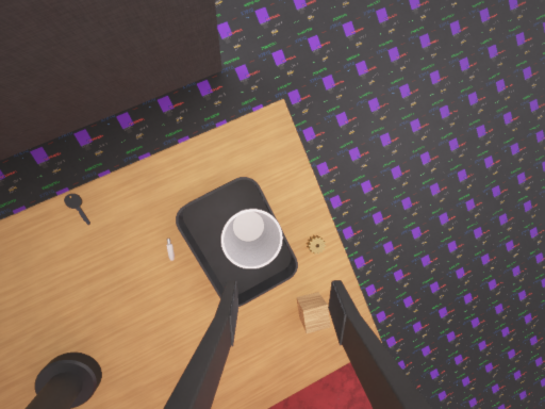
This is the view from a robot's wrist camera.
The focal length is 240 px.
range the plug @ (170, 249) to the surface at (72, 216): 0.16 m
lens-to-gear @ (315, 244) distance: 0.43 m
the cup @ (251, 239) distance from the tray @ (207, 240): 0.08 m
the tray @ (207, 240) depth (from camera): 0.41 m
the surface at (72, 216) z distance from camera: 0.37 m
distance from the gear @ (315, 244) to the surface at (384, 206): 0.91 m
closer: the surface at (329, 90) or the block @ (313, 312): the block @ (313, 312)
